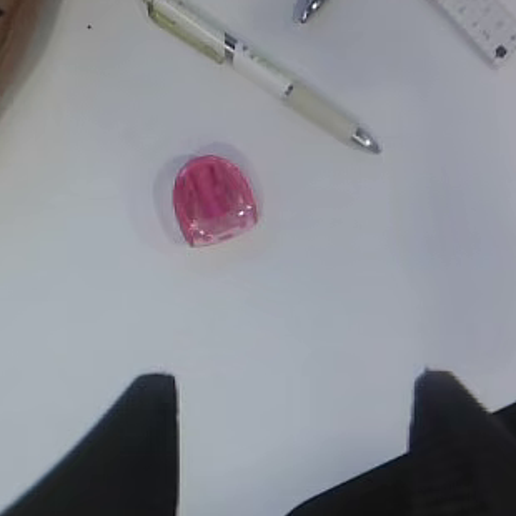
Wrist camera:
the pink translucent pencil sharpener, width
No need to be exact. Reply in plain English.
The pink translucent pencil sharpener is roughly 37 mm across.
